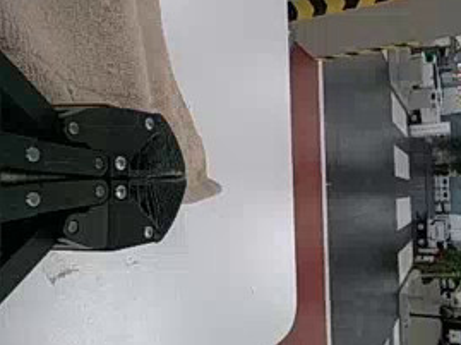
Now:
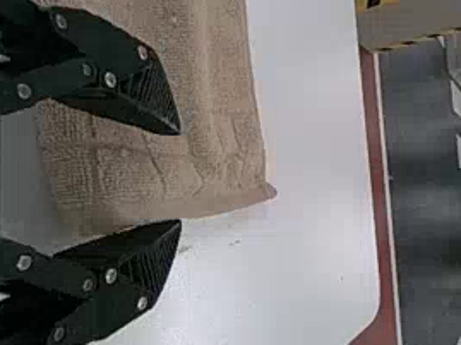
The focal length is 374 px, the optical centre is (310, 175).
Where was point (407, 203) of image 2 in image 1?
[343, 209]
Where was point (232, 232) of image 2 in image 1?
[131, 251]
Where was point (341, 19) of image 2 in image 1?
[273, 32]
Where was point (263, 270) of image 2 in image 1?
[166, 289]
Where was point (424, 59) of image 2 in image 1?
[367, 70]
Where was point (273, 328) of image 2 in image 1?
out of view
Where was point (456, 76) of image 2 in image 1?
[397, 89]
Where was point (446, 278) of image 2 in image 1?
[377, 283]
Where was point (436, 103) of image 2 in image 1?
[376, 114]
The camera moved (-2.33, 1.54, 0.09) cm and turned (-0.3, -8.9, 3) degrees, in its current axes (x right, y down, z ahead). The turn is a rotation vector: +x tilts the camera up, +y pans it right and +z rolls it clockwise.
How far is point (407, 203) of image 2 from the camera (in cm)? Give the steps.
Match in image 1: (343, 209)
Lens distortion: small
Without the rotation = (343, 209) rotated by (0.3, 8.9, -3) degrees = (405, 205)
Shift in x = 405 - 407 = -2 px, too small to triangulate
Depth ≈ 353.4 cm
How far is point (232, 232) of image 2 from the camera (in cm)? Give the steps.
Match in image 1: (131, 251)
Lens distortion: small
Without the rotation = (131, 251) rotated by (0.3, 8.9, -3) degrees = (202, 252)
Shift in x = 202 - 232 = -30 px
Pixels from centre = 202 - 310 = -108 px
Depth = (focal length * move right - pixels from centre * move ahead) / shift = (374 * (-2.33) - (-108) * 0.09) / (-30) = (-871.42 - (-9.72)) / (-30) = -861.7 / (-30) = 28.7 cm
